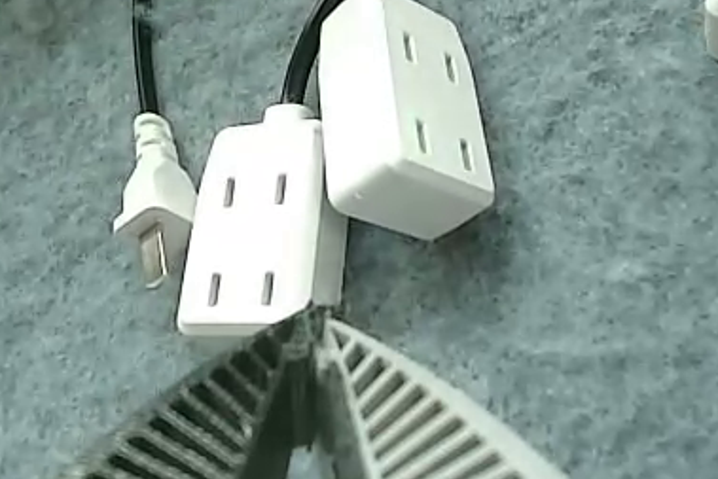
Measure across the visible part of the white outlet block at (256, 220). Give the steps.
Physical size ≈ 3.2 cm
Edges: (195, 214), (346, 230)
Apparent size = √((346 - 195)² + (230 - 214)²) = 152 px
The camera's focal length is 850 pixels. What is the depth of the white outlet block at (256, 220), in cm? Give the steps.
Depth = focal length · physical size / apparent size = 850 · 3.2 / 152 = 17.9 cm
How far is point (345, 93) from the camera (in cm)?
17.0
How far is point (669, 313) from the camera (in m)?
0.16
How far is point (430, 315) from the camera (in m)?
0.17
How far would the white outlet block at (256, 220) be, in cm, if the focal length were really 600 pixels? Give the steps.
Depth = focal length · physical size / apparent size = 600 · 3.2 / 152 = 12.6 cm
